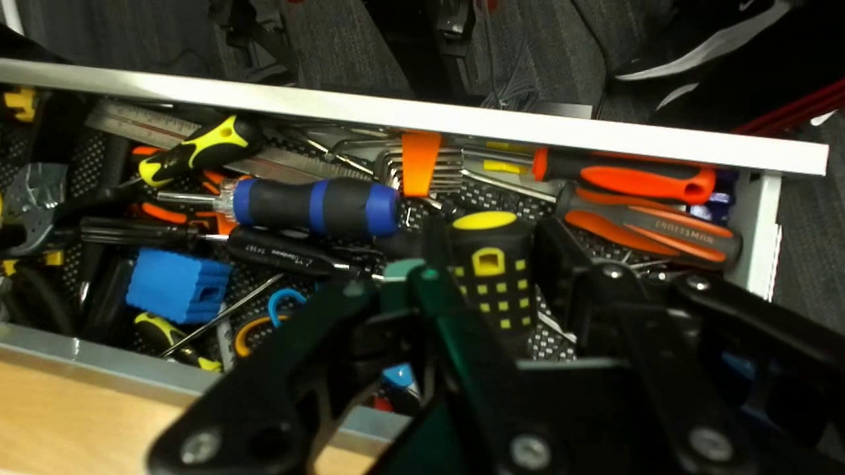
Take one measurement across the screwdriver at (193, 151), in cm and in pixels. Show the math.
Actual size ≈ 9.8 cm
Endpoints: (138, 170), (262, 129)
Size in the image = √((262 − 138)² + (170 − 129)²) = 131 px
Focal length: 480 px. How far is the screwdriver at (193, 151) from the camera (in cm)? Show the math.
Distance from the camera = focal length × actual size / size in the image = 480 × 9.8 / 131 = 35.9 cm
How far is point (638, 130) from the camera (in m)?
0.279
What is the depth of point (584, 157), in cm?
31.1
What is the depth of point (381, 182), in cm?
34.8
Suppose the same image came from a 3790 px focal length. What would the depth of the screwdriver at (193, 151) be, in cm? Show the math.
Distance from the camera = focal length × actual size / size in the image = 3790 × 9.8 / 131 = 283.5 cm
